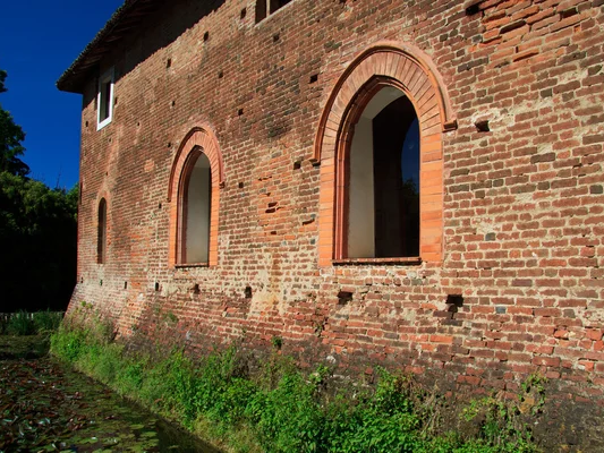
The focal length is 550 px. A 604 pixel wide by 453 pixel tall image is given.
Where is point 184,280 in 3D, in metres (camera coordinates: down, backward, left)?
(1.00, -10.30, 2.20)

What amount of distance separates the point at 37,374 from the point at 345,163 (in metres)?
8.58

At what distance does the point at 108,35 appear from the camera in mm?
14127

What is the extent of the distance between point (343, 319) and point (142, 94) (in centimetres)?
891

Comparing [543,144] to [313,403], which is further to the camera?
[313,403]

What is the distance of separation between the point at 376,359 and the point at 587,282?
2388 mm

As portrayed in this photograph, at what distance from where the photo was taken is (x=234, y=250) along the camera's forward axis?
29.2 feet

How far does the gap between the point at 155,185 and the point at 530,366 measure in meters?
9.11

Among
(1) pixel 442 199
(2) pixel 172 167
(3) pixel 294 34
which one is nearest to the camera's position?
(1) pixel 442 199

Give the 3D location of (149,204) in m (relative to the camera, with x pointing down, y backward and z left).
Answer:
(-0.49, -12.17, 3.37)

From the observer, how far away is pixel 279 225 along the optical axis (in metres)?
7.91

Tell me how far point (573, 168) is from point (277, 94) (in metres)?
4.80

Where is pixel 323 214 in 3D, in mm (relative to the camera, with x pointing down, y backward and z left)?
(-154, -7111, -279)

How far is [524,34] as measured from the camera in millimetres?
5121

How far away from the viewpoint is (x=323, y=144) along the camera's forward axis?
23.8 feet

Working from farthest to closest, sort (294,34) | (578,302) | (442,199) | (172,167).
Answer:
(172,167), (294,34), (442,199), (578,302)

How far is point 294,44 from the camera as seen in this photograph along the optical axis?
320 inches

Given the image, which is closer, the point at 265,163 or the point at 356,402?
the point at 356,402

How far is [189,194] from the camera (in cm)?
1115

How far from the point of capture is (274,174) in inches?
320

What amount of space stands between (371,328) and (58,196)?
65.2ft

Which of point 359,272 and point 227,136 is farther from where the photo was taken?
point 227,136

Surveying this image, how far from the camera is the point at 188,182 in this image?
11136mm
